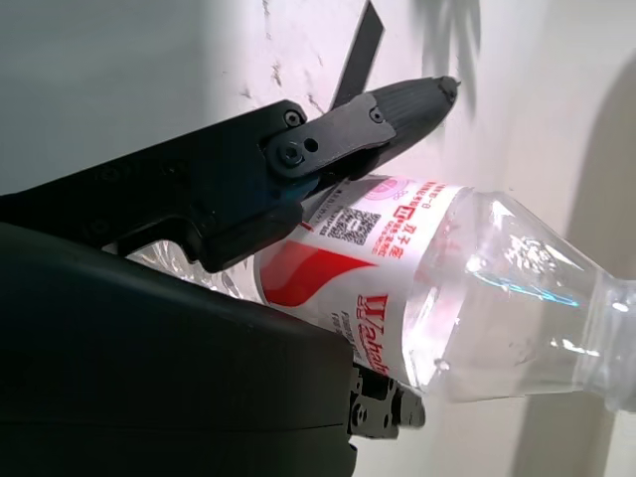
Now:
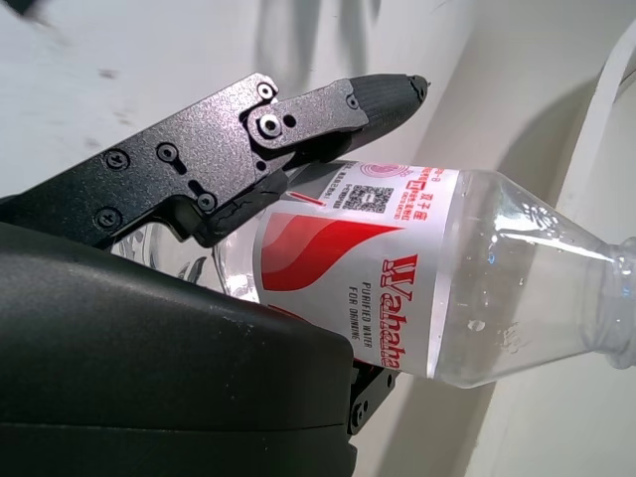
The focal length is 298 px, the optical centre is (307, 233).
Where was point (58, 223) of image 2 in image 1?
on the gripper
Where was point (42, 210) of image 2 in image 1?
on the gripper
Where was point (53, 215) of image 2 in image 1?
on the gripper
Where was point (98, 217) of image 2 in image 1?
on the gripper
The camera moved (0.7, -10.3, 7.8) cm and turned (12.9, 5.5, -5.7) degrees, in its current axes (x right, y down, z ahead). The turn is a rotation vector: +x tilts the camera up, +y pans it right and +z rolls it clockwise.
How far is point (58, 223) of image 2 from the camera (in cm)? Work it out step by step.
Same point in image 1: it moves with the camera, so can't triangulate
Depth by eye ≈ 6.1 cm
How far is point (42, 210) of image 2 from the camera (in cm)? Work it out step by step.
Same point in image 1: it moves with the camera, so can't triangulate
Depth by eye ≈ 6.0 cm
